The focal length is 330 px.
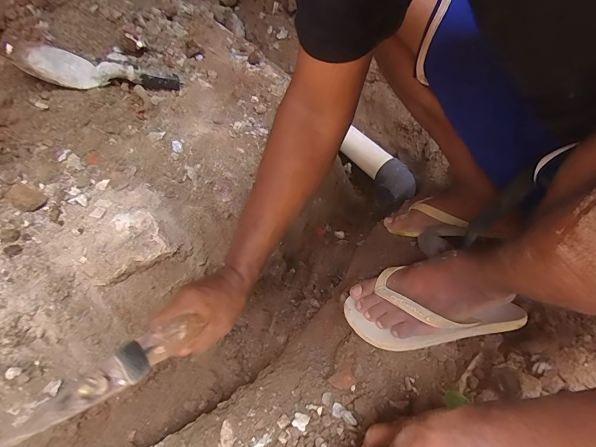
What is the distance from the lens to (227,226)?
2.081 ft

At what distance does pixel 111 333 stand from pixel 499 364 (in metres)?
0.568

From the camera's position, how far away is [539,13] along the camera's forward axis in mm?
308

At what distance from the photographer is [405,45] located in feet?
1.519

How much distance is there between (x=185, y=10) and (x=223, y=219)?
70.6 cm

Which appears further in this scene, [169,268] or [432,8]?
[169,268]

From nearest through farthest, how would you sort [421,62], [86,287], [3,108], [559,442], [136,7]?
[559,442] → [421,62] → [86,287] → [3,108] → [136,7]

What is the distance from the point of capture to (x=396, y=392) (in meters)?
0.402

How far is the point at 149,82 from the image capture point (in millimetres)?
676

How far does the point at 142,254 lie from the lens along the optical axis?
525 mm

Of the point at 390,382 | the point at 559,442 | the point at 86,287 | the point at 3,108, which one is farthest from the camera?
the point at 3,108

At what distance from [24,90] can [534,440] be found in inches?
34.09

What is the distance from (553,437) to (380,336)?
22.9 centimetres

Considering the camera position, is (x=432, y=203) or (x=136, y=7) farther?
(x=136, y=7)

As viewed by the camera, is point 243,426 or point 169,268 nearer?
point 243,426

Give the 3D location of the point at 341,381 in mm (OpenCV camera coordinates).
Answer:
(58, 211, 426)

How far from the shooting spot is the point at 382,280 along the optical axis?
0.470m

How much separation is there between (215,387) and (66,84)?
64.1 cm

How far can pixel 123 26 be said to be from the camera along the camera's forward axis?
753 mm

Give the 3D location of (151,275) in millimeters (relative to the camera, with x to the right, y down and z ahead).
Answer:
(-253, 91, 557)

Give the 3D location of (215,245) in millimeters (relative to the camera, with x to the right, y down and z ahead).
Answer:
(-158, 43, 621)

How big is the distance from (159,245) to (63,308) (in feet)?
0.545

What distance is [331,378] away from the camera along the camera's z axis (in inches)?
17.07
